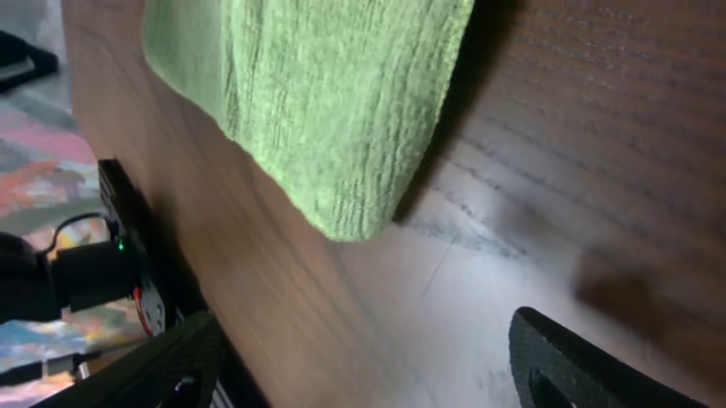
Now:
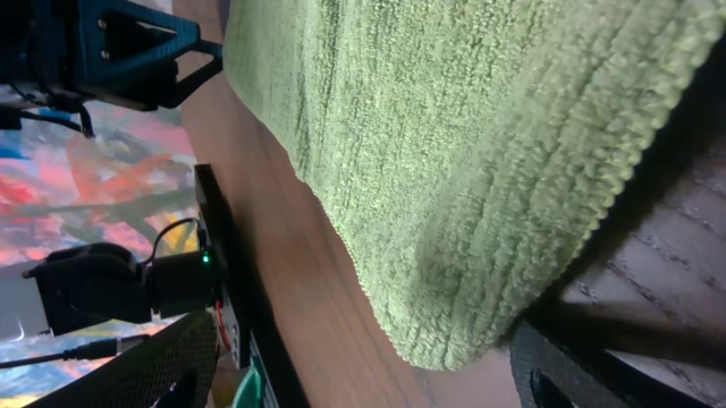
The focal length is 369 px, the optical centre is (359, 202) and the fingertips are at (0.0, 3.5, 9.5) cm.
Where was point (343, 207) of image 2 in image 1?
[272, 150]
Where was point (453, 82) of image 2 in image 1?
[357, 29]
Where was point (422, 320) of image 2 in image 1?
[343, 193]
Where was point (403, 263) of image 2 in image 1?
[327, 161]
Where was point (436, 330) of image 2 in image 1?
[354, 198]
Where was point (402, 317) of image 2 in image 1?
[328, 200]
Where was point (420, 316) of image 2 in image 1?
[341, 191]
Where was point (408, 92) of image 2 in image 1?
[325, 43]
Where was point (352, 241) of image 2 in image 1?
[282, 174]
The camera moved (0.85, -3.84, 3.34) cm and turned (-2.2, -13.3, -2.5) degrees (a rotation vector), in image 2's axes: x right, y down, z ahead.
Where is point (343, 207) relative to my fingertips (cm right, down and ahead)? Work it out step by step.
Match in image 1: (272, 150)
Lens distortion: small
Without the rotation = (272, 150) rotated by (2.2, 13.3, 2.5) degrees = (362, 135)
Parallax in y = 135 - 207 = -72 px
Pixels from centre = 135 - 202 = -67 px
Depth = (focal length · move down - pixels from centre · move ahead) / parallax = (369 · (-3.84) - (-67) · 3.34) / (-72) = (-1416.96 - (-223.78)) / (-72) = -1193.18 / (-72) = 16.6 cm
Right of the camera = (x - centre x) · depth / focal length = (343 - 359) · 16.6 / 369 = -0.7 cm
Down from the camera = (y - centre y) · depth / focal length = (207 - 202) · 16.6 / 369 = 0.2 cm
From the fingertips = (right, down, depth) - fingertips = (-0.7, 0.2, 16.6) - (0.0, 3.5, 9.5) = (-0.7, -3.3, 7.1) cm
Would closing now pinch that exact spot? no
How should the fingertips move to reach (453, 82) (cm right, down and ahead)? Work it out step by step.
Match in image 1: (357, 29)
Lens distortion: small
Without the rotation = (357, 29) rotated by (2.2, 13.3, 2.5) degrees = (453, 8)
Parallax in y = 8 - 82 = -74 px
Pixels from centre = 8 - 202 = -194 px
Depth = (focal length · move down - pixels from centre · move ahead) / parallax = (369 · (-3.84) - (-194) · 3.34) / (-74) = (-1416.96 - (-647.96)) / (-74) = -769 / (-74) = 10.4 cm
Right of the camera = (x - centre x) · depth / focal length = (453 - 359) · 10.4 / 369 = 2.6 cm
Down from the camera = (y - centre y) · depth / focal length = (82 - 202) · 10.4 / 369 = -3.4 cm
From the fingertips = (right, down, depth) - fingertips = (2.6, -3.4, 10.4) - (0.0, 3.5, 9.5) = (2.6, -6.9, 0.9) cm
Would closing now pinch that exact spot? no
